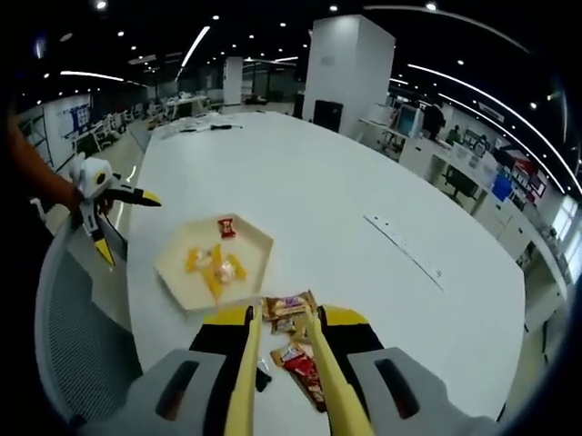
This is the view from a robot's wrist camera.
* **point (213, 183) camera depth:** 0.554 meters.
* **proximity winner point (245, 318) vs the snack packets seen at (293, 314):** Point (245, 318).
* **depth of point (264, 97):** 5.155 meters.
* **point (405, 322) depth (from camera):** 0.263 meters.
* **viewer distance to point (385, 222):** 0.479 meters.
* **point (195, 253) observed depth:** 0.321 meters.
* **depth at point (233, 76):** 4.398 meters.
